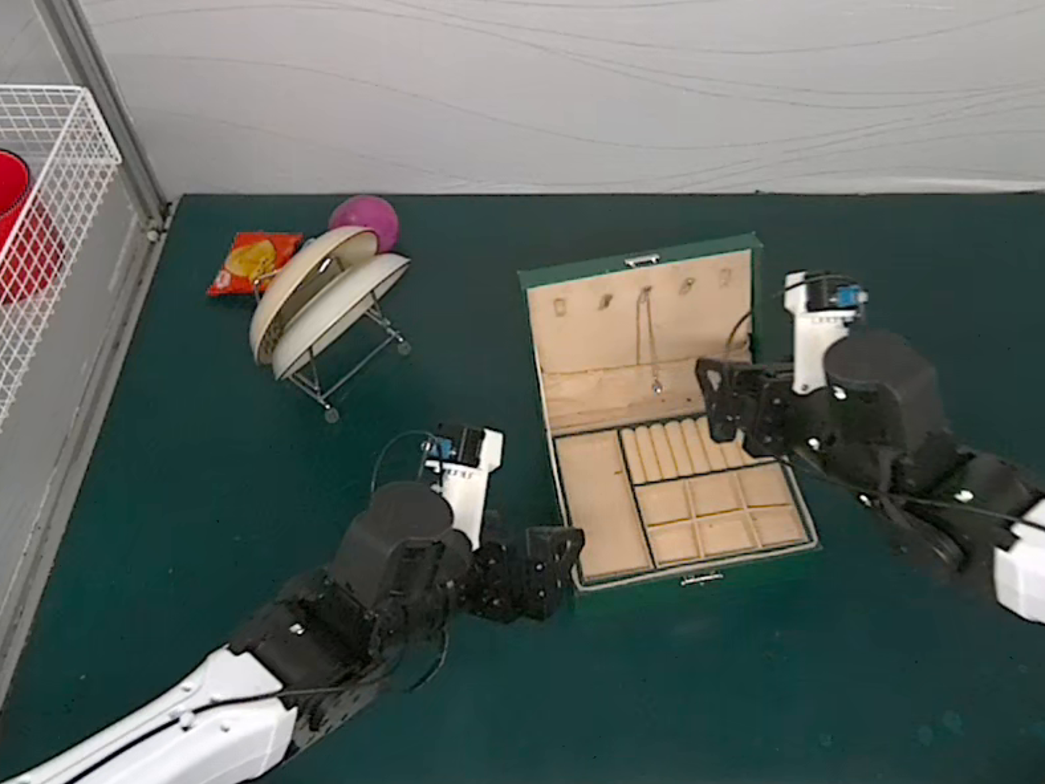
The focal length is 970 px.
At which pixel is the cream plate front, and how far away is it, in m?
(370, 285), 0.916 m
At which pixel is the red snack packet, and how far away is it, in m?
(252, 259), 1.148 m
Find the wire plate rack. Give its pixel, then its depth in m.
(375, 330), 1.078 m
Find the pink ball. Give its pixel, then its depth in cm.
(371, 212), 114.5 cm
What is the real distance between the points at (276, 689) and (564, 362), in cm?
43.0
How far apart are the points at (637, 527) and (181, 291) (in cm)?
61.6
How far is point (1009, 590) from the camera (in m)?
0.565
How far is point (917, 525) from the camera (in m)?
0.604
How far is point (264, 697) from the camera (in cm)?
56.3
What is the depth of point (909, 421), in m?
0.595
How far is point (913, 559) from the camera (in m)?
0.597
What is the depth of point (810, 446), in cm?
70.0
